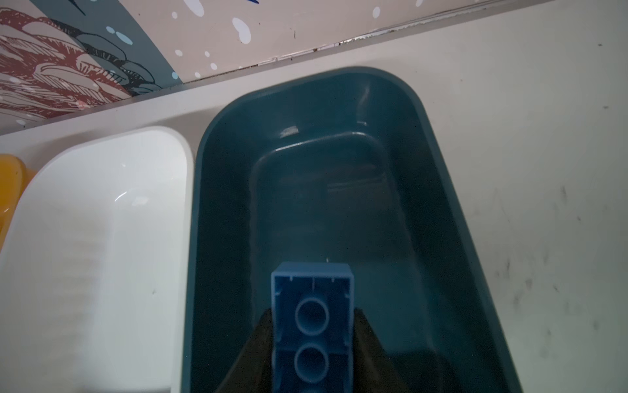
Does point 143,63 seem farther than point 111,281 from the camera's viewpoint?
Yes

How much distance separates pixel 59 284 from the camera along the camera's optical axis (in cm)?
19.4

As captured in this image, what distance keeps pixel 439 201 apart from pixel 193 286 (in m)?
0.157

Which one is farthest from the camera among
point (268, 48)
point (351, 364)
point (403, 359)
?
point (268, 48)

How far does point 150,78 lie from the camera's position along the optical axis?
12.32 inches

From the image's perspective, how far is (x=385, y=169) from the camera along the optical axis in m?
0.198

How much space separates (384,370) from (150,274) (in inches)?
9.06

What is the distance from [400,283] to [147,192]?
0.864ft

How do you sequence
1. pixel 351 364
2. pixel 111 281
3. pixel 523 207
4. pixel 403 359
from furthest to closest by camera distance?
pixel 111 281
pixel 523 207
pixel 403 359
pixel 351 364

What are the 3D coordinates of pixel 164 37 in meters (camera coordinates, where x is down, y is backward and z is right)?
(-0.179, -0.270, -0.183)

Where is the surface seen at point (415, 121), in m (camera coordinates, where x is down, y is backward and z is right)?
(-0.045, -0.147, 0.068)

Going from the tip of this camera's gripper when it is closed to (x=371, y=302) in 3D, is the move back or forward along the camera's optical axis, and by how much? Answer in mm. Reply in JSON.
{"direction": "forward", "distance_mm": 74}

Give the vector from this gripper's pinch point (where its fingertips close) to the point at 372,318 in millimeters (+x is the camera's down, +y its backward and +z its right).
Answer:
(38, -71, 46)

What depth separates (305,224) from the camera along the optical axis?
19.6 cm

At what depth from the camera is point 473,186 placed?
0.186 metres

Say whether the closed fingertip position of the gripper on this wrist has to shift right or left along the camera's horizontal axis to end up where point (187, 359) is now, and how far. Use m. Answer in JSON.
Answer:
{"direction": "left", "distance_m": 0.069}

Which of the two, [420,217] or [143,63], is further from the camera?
[143,63]

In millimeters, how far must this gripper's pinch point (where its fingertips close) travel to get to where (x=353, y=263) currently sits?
90

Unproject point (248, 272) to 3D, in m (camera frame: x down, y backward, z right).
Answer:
(0.064, -0.187, -0.055)

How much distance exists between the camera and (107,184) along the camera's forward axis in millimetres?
227

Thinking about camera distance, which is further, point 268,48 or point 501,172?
point 268,48

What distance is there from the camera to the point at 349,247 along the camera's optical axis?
0.600 feet

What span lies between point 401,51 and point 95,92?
429 mm

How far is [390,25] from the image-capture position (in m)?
0.277

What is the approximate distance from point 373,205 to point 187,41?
0.294m

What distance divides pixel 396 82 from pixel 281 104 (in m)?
0.089

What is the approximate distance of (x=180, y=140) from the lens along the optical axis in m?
0.177
